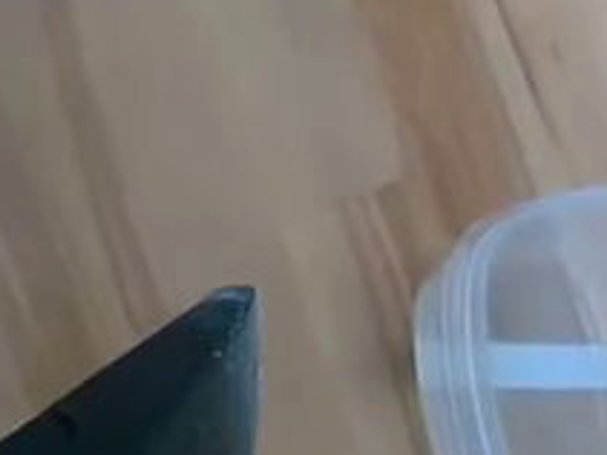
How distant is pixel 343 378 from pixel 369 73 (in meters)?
0.085

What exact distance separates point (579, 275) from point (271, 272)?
0.301 ft

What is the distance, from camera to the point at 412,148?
26.1 centimetres

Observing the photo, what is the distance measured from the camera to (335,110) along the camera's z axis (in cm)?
25.7

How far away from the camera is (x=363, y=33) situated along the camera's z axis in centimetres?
26.4

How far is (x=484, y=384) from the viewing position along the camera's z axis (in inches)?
7.70

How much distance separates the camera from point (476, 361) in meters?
0.197

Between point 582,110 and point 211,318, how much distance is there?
0.687ft

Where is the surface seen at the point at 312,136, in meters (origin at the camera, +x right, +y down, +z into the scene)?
(0.003, -0.025, 0.254)

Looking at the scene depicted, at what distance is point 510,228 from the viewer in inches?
8.18

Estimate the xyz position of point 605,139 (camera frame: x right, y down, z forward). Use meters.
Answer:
(0.093, -0.027, 0.280)

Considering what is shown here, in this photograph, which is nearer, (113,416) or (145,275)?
(113,416)

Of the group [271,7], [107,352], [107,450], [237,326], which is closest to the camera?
[107,450]

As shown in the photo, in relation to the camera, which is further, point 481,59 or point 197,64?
point 481,59

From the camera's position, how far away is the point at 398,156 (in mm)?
260

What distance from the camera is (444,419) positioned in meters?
0.231

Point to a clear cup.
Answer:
(594, 375)

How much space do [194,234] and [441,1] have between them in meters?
0.102
